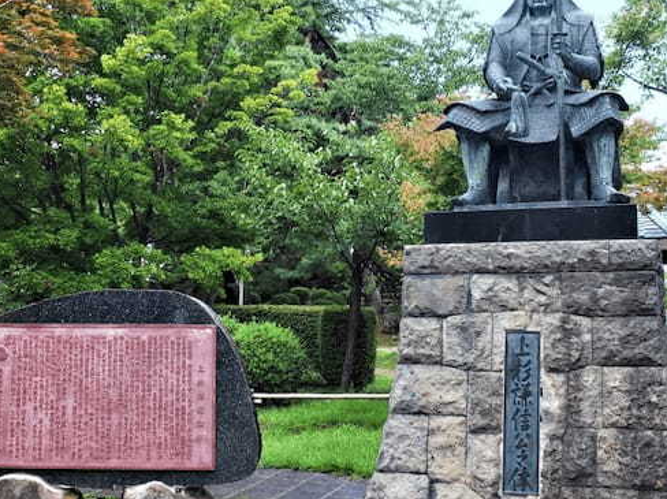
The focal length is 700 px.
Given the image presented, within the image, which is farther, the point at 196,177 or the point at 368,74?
the point at 368,74

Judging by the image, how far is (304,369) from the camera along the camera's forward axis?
10283 millimetres

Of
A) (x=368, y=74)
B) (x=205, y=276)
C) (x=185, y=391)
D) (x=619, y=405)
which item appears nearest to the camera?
(x=619, y=405)

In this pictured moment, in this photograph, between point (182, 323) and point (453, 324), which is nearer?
point (453, 324)

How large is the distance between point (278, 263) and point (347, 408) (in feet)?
29.3

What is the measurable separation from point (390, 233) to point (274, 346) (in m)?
2.24

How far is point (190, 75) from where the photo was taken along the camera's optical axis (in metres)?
10.3

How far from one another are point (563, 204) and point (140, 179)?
6.87m

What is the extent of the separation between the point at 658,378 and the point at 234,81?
8109mm

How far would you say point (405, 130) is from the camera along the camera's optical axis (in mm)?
9643

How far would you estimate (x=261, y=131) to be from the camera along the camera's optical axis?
9.59m

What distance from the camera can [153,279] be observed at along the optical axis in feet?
34.1

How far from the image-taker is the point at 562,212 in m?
4.27

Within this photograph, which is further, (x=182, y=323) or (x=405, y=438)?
(x=182, y=323)

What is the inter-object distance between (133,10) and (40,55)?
5.49 ft

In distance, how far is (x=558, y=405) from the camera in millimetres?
3990

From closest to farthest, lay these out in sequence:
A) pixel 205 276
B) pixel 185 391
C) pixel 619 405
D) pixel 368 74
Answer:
pixel 619 405
pixel 185 391
pixel 205 276
pixel 368 74

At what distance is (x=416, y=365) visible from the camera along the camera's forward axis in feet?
14.2

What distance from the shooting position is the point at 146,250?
31.6ft

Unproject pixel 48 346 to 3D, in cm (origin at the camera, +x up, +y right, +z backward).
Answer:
(-71, -209, -521)

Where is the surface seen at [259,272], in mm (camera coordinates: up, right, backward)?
(-611, -1965, -18535)

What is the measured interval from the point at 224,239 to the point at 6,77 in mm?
3828

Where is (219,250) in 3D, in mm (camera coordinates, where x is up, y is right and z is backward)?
(-17, -1591, -9798)
